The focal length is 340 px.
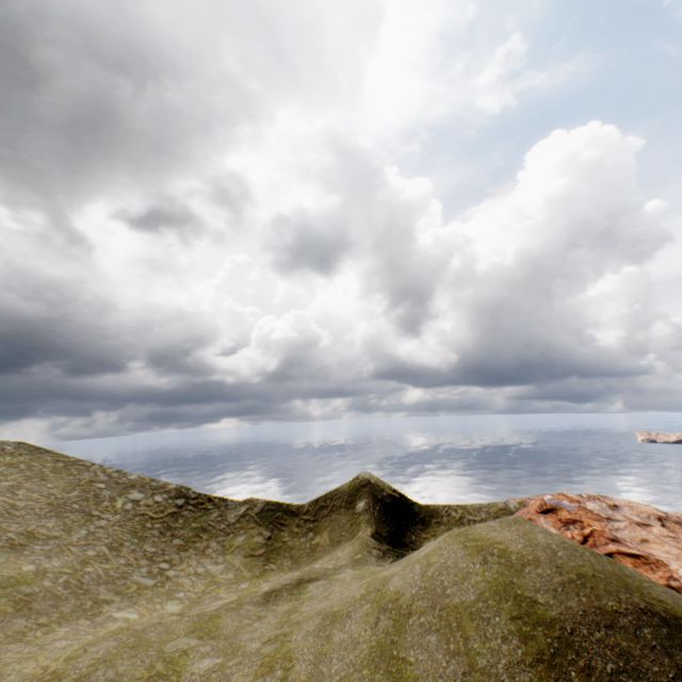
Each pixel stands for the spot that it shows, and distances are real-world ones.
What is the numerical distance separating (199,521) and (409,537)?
642 inches

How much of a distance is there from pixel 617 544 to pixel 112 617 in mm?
25439

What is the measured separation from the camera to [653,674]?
6.25m

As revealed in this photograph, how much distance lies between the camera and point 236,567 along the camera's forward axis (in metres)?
22.7

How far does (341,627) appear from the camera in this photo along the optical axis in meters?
9.97

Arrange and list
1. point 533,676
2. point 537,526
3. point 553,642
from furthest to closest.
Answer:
point 537,526 > point 553,642 > point 533,676

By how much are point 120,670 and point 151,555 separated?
50.6 ft

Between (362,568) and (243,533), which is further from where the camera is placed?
(243,533)

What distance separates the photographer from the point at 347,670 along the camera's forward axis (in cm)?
809

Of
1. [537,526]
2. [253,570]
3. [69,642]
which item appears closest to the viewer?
[537,526]

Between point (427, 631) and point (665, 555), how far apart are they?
18814 mm

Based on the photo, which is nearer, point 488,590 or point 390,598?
point 488,590

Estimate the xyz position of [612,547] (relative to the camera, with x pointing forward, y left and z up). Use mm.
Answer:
(18234, -14502, -11026)

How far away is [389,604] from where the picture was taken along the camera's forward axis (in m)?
9.28

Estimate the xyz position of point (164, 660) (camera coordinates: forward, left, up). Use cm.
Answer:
(975, 504, -913)

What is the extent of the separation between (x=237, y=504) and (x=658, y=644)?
28519mm

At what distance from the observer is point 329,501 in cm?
2916

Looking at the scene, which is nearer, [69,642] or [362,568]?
[69,642]

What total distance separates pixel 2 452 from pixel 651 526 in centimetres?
5902

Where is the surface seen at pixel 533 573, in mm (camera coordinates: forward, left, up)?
(8469, -4777, -5783)

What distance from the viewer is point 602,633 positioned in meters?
6.90

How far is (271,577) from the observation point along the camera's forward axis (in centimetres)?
2125

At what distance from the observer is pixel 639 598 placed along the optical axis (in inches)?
302
